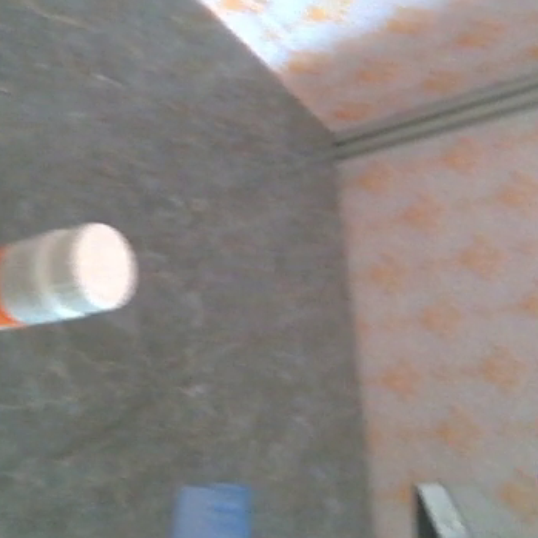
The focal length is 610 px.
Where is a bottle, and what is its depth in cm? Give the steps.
Pixel: (47, 278)
Endpoints: (40, 234), (58, 321)
Span in pixels = √((58 - 40)² + (321 - 234)²) = 89 px
Physical span ≈ 4.3 cm
Distance = focal length · physical span / span in pixels = 610 · 4.3 / 89 = 29.5 cm
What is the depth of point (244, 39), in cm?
67.0
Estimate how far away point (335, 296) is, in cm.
74.6
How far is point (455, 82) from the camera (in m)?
0.77
